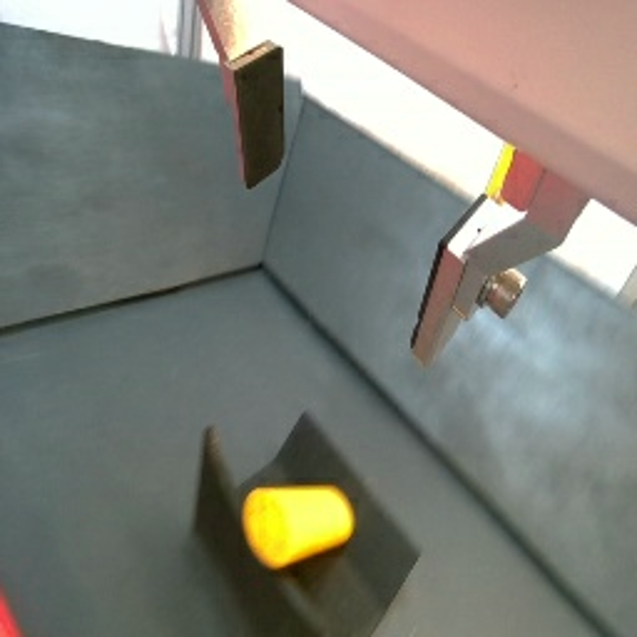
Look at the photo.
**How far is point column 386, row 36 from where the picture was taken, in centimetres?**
The camera is 8 centimetres from point column 386, row 36.

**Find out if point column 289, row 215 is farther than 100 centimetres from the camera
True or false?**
false

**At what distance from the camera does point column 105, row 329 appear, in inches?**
Approximately 15 inches.

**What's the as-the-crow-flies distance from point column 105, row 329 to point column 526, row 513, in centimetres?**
41 centimetres

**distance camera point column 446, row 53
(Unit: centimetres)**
Close to 7 centimetres.

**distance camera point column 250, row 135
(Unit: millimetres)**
Somewhere near 143 millimetres.

